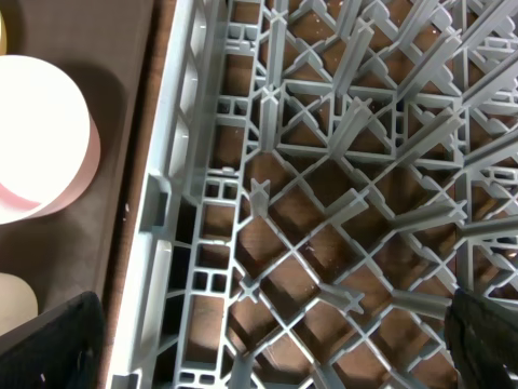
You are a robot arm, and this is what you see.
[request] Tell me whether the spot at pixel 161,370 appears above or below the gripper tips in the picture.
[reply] below
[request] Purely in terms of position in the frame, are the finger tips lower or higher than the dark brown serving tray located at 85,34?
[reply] lower
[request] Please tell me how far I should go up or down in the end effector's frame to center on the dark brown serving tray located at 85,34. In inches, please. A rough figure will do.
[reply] 3 inches up
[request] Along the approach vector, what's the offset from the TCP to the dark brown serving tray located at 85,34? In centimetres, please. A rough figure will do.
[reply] 26 centimetres
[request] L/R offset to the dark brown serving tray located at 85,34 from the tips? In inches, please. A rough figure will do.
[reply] 6 inches left
